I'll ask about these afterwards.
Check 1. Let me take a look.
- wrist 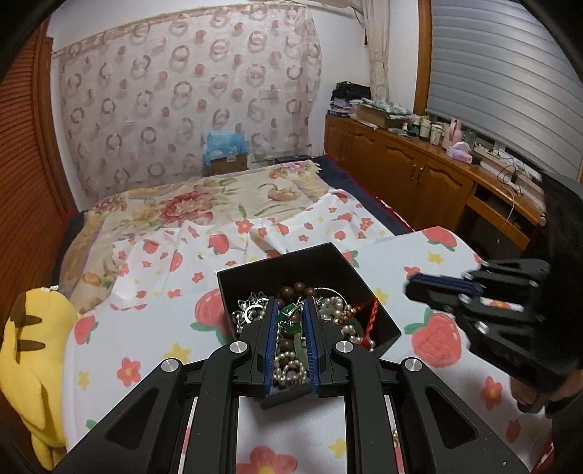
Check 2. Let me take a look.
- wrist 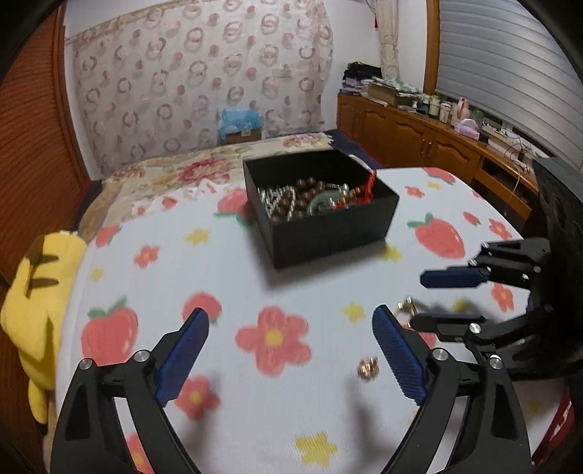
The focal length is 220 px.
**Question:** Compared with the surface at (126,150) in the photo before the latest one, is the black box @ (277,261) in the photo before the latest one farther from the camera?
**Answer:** no

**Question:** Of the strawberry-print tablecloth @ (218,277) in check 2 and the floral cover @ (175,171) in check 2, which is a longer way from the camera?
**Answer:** Of the pair the strawberry-print tablecloth @ (218,277) in check 2 and the floral cover @ (175,171) in check 2, the one farther out is the floral cover.

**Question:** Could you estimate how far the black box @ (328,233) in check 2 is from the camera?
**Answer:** The distance from the camera to the black box @ (328,233) in check 2 is 19.3 cm.

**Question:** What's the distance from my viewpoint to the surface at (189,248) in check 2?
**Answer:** The surface at (189,248) in check 2 has a depth from the camera of 22.6 cm.

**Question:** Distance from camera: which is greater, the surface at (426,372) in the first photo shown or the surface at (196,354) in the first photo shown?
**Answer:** Between the surface at (426,372) in the first photo shown and the surface at (196,354) in the first photo shown, the object deeper in the scene is the surface at (196,354) in the first photo shown.

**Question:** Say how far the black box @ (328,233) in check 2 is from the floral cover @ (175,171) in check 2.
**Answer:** The vector from the black box @ (328,233) in check 2 to the floral cover @ (175,171) in check 2 has a length of 110.6 cm.

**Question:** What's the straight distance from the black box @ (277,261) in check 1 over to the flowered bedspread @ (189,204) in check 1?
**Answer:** The distance separating the black box @ (277,261) in check 1 and the flowered bedspread @ (189,204) in check 1 is roughly 90.0 cm.

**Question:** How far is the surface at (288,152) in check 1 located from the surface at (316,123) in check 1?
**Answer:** The distance of the surface at (288,152) in check 1 from the surface at (316,123) in check 1 is about 42.7 cm.

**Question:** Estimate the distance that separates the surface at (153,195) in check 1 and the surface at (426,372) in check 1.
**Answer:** The estimated distance from the surface at (426,372) in check 1 to the surface at (153,195) in check 1 is 129.1 cm.

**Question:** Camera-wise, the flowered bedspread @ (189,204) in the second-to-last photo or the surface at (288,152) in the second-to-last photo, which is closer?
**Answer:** Out of the flowered bedspread @ (189,204) in the second-to-last photo and the surface at (288,152) in the second-to-last photo, closest to the camera is the flowered bedspread @ (189,204) in the second-to-last photo.

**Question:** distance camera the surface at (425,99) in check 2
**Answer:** From the look of it, the surface at (425,99) in check 2 is 126.6 cm from the camera.

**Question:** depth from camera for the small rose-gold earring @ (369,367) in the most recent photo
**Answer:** The depth of the small rose-gold earring @ (369,367) in the most recent photo is 13.8 cm.

